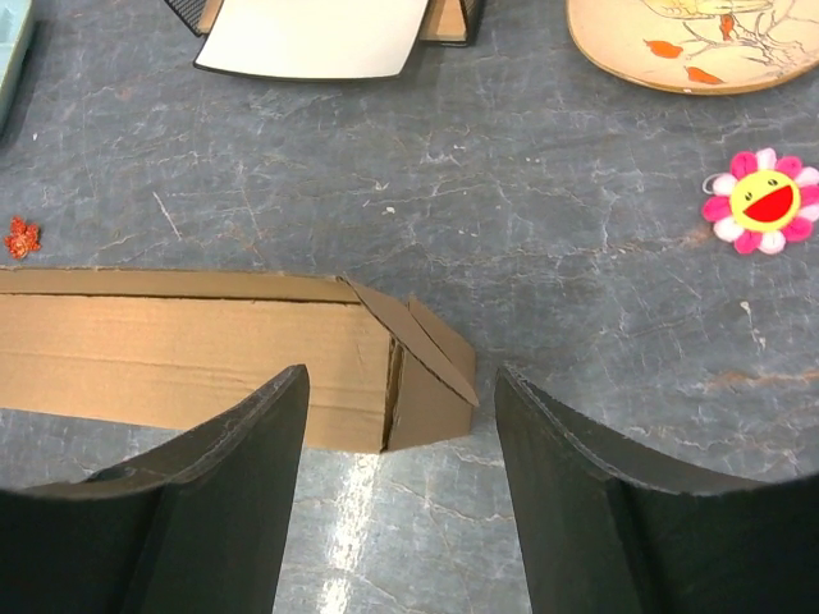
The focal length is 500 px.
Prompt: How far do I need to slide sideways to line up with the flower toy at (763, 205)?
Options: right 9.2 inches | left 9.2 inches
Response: right 9.2 inches

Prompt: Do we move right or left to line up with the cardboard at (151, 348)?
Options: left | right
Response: left

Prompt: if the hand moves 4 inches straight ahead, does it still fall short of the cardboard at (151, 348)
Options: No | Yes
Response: No

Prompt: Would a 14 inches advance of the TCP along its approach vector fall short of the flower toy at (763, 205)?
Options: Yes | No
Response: No

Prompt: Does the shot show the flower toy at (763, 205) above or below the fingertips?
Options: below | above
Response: above

